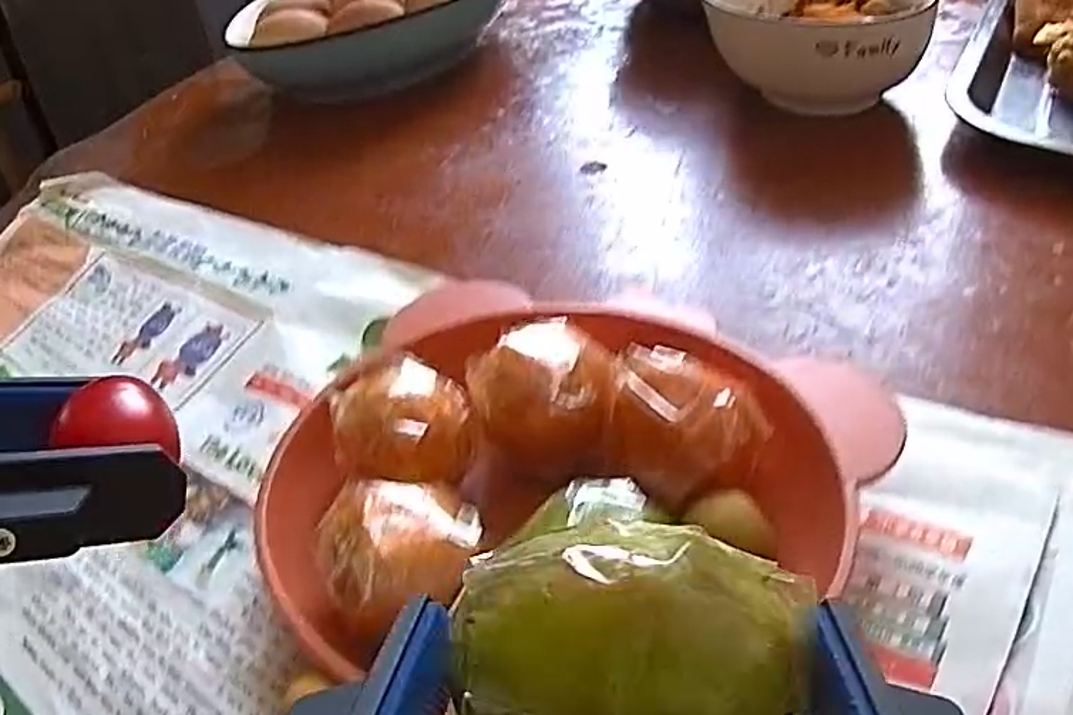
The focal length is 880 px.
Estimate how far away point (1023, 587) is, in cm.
20.3
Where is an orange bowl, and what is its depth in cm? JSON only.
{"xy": [804, 489], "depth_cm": 21.4}
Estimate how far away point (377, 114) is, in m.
0.46
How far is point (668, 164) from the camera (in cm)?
37.6
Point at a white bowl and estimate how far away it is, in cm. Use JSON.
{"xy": [804, 67], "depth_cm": 36.0}
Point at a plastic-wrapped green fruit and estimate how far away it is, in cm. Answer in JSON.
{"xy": [631, 663], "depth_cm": 10.2}
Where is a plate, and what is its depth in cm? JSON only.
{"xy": [1002, 93], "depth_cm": 40.1}
